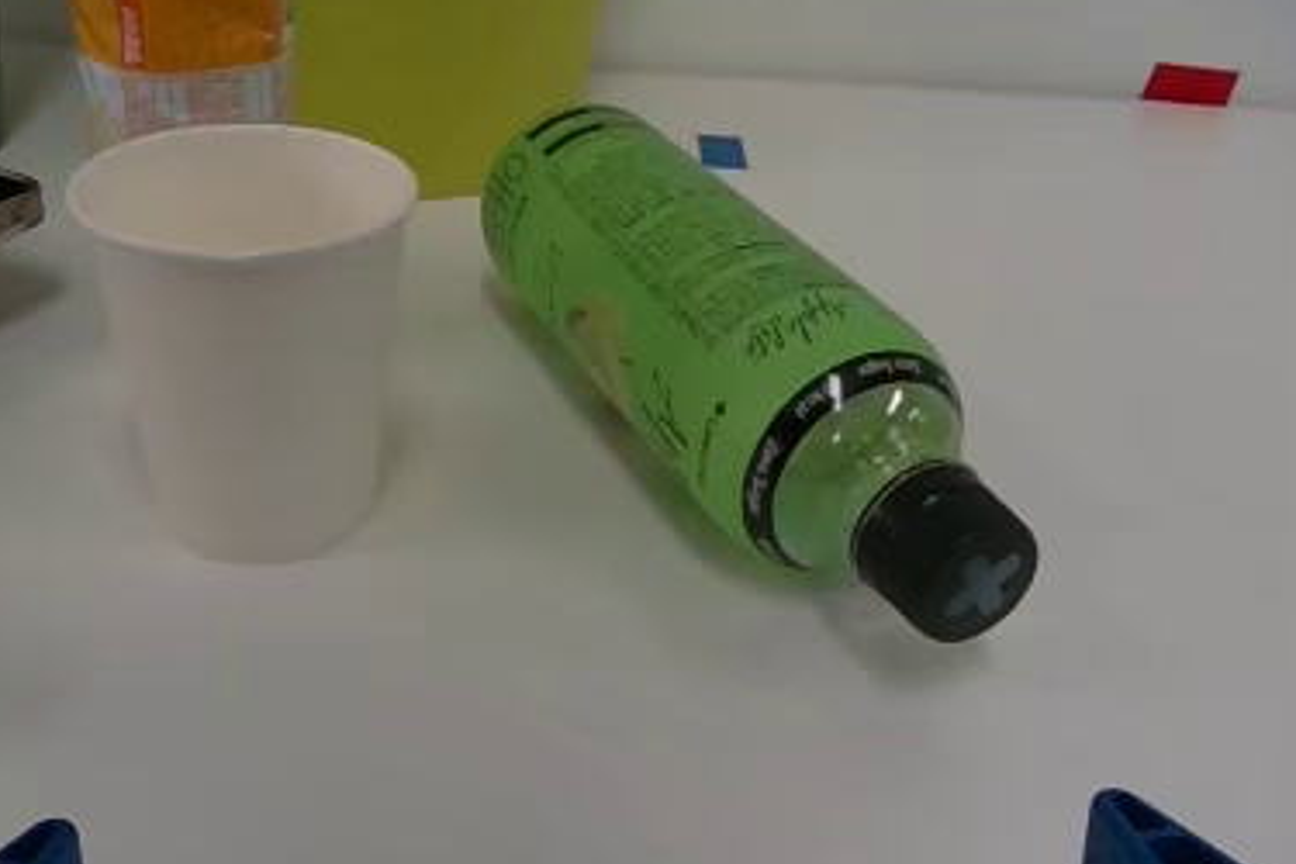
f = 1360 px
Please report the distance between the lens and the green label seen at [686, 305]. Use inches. 12.4 in
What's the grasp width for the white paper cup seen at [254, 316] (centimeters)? 5.8 cm
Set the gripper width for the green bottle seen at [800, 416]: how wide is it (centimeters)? 5.8 cm
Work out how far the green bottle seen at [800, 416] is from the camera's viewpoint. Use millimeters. 284 mm
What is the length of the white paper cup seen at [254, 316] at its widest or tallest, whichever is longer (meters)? 0.097 m
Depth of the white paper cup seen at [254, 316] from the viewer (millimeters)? 266 mm
